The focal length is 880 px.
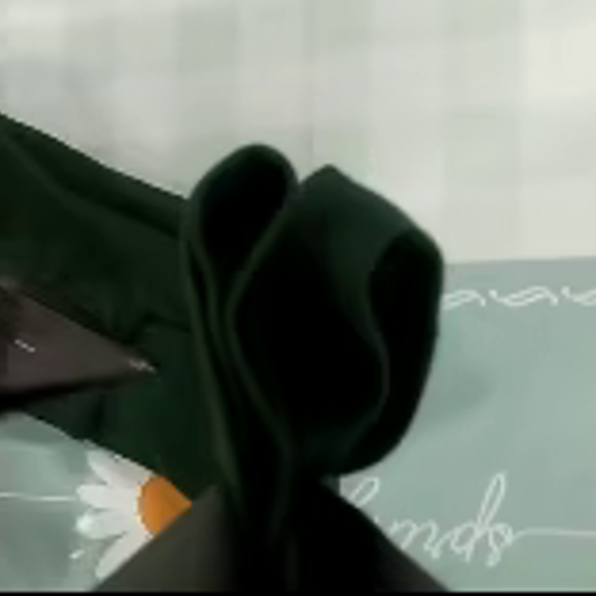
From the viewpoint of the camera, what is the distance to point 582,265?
434 millimetres

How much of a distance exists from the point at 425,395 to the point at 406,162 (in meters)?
0.12

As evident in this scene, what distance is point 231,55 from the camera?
1.634 feet

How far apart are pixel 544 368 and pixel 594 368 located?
23 mm

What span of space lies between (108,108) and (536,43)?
0.24 meters

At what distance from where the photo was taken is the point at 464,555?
44.1 centimetres

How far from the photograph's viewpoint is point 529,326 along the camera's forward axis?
0.44 metres

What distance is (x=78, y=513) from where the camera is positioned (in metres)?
0.51

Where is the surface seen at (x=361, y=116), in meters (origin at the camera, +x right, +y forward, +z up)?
(0.033, 0.472, 0.097)

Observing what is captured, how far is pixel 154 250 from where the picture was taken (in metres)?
0.50

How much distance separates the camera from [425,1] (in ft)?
1.53

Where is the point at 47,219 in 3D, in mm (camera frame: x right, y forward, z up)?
(-149, 517, 47)

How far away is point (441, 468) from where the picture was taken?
1.468ft

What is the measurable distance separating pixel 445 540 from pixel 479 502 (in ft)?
0.09

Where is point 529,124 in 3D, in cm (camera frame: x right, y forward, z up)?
(11.5, 44.6, 8.7)

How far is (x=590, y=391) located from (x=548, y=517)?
0.07 meters

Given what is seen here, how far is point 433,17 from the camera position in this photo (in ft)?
1.52

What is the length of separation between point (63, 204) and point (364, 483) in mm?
239
